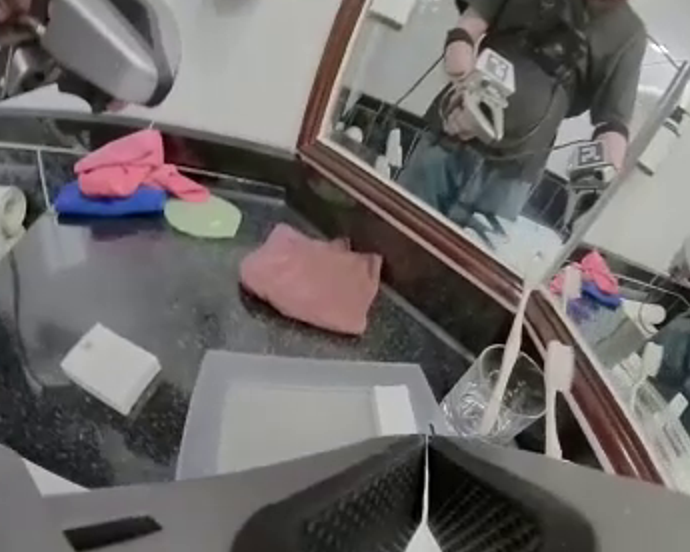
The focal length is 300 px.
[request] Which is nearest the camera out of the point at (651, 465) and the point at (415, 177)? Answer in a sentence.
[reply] The point at (651, 465) is closest.
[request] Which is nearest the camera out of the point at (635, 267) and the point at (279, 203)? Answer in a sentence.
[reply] The point at (279, 203) is closest.
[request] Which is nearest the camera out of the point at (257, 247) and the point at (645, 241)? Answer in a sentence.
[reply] The point at (257, 247) is closest.
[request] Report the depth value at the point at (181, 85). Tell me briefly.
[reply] 0.387 m.
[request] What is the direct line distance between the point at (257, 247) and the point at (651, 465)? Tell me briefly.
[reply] Approximately 0.481 m.
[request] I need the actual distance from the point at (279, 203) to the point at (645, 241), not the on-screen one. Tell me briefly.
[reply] Approximately 0.986 m.
